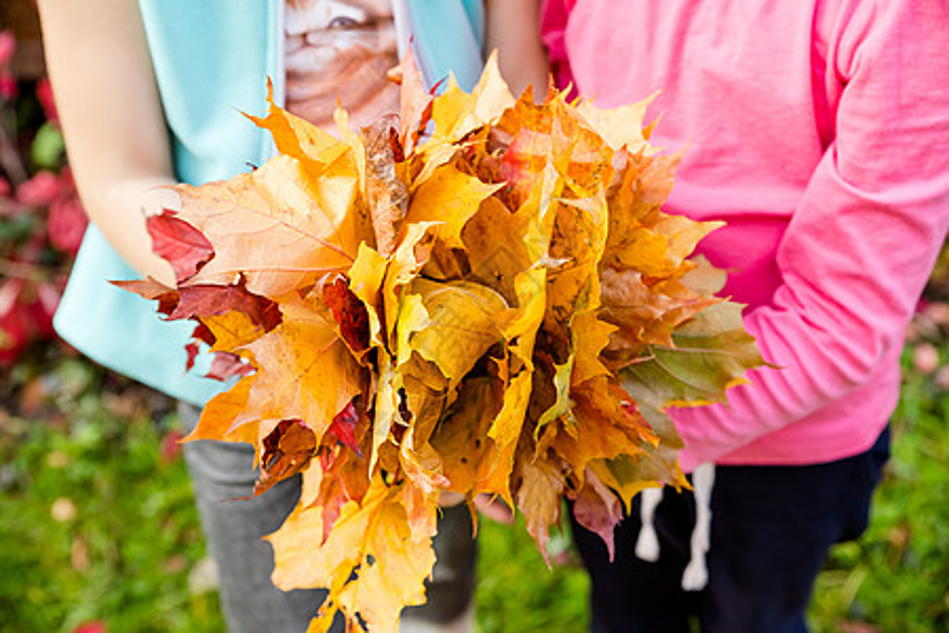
Checking: how far is the white drawstring cord at (699, 530) from my camera right now? Answer in millimeters. A rough figure will do. Leave out the unit.
=> 933
